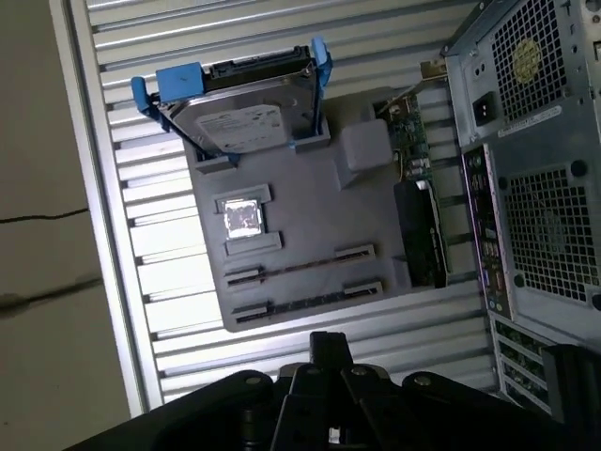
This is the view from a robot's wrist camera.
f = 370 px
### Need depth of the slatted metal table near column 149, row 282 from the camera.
377 millimeters

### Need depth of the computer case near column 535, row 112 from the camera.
251 millimeters

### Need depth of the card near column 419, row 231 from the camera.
309 millimeters

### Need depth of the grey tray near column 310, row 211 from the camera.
367 millimeters

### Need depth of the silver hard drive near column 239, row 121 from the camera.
271 millimeters

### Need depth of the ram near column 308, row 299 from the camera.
370 millimeters

